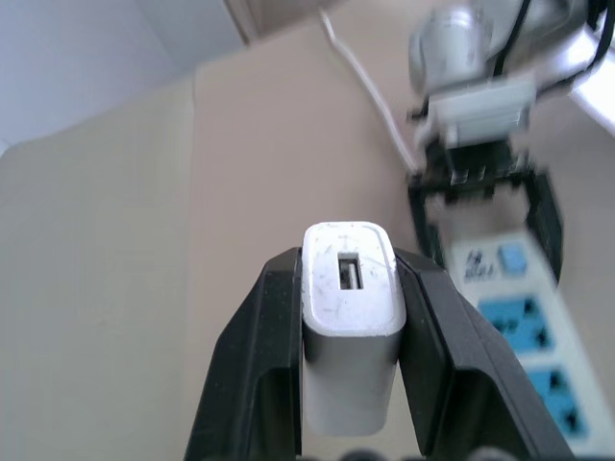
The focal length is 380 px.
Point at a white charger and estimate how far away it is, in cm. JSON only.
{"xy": [351, 327], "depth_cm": 7.3}
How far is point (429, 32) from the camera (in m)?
0.271
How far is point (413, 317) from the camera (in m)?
0.072
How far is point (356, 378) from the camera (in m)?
0.082
